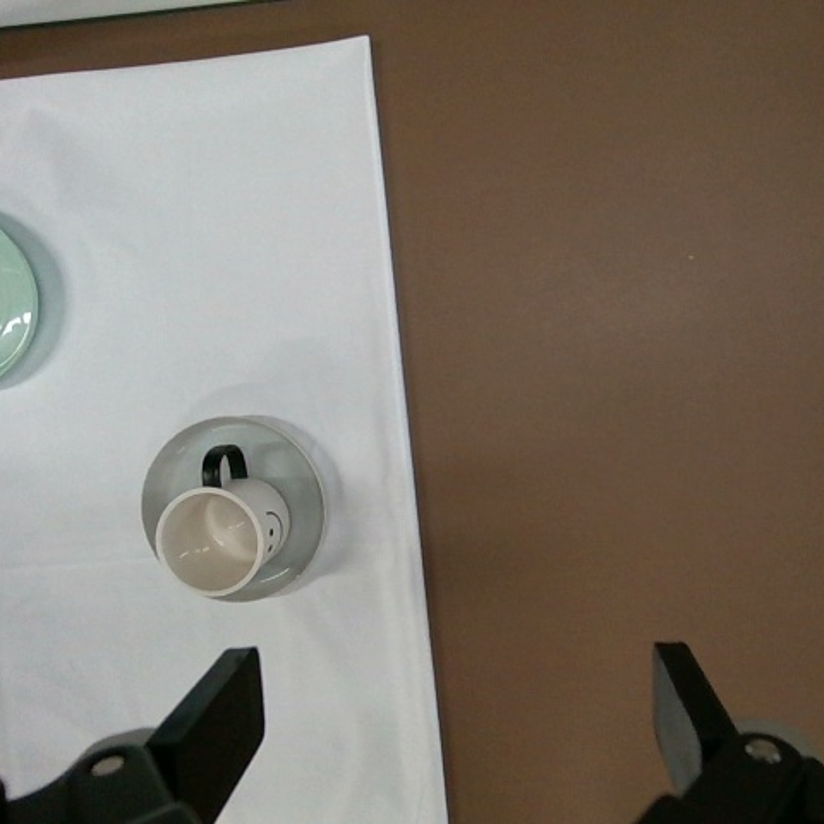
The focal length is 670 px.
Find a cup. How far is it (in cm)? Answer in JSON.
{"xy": [220, 531], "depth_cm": 66.2}
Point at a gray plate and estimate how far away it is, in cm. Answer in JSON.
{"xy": [278, 462], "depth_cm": 65.2}
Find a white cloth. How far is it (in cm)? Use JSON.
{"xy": [194, 206], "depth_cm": 64.6}
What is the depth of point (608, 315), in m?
0.632
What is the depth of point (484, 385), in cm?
64.3
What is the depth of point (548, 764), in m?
0.662
